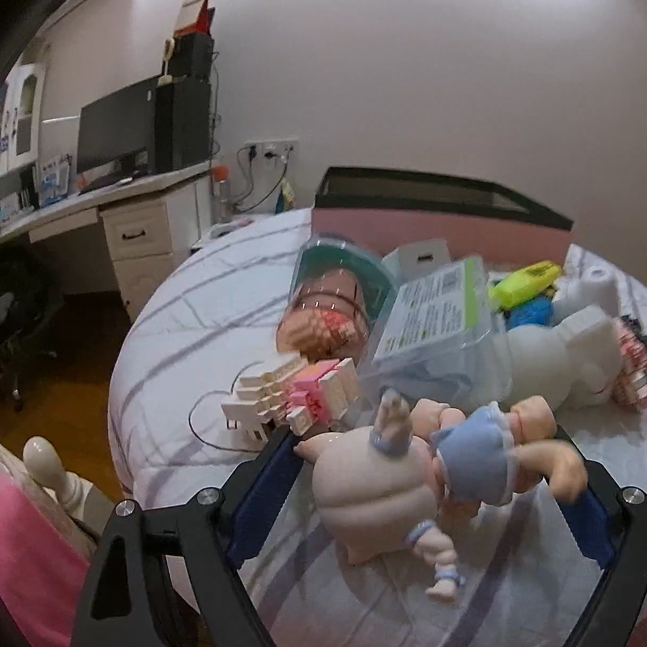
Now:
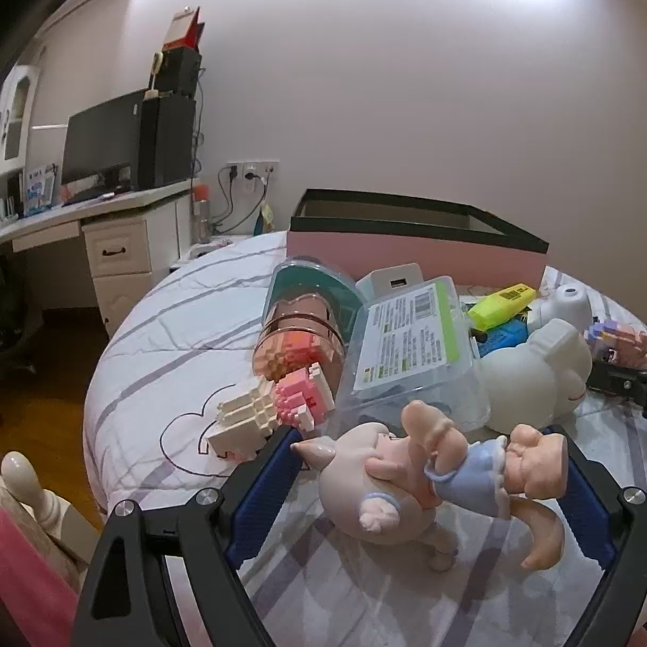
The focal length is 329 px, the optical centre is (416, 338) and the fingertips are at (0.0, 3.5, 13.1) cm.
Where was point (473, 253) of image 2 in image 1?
[499, 230]
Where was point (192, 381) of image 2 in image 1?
[219, 359]
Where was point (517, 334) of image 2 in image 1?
[542, 311]
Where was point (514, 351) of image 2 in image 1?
[540, 330]
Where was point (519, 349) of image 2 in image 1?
[546, 329]
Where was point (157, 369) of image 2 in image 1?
[183, 348]
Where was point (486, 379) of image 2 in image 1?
[514, 357]
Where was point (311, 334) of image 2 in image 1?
[336, 311]
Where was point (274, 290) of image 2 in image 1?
[300, 268]
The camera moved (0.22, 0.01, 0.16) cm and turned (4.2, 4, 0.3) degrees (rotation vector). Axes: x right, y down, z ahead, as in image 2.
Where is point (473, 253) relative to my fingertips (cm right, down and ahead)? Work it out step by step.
Match in image 1: (499, 230)
Lens distortion: small
With the camera's turn undone = (499, 230) rotated by (-4.2, -4, -0.3) degrees = (473, 257)
Shift in y = 257 - 253 = 4 px, too small to triangulate
Depth ≈ 32.1 cm
Right of the camera ≈ 5.8 cm
Down from the camera ≈ -8.6 cm
Offset = (right, down, depth) - fingertips = (5.8, -8.6, 32.1) - (0.0, 3.5, 13.1) = (5.8, -12.1, 19.0) cm
Would closing now pinch that exact spot? no
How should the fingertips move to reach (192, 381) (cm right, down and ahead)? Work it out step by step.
Match in image 1: (219, 359)
Lens distortion: too large to triangulate
Depth ≈ 14.4 cm
Right of the camera ≈ -12.0 cm
Down from the camera ≈ 2.3 cm
Offset = (right, down, depth) - fingertips = (-12.0, 2.3, 14.4) - (0.0, 3.5, 13.1) = (-12.0, -1.2, 1.3) cm
Would closing now pinch that exact spot? no
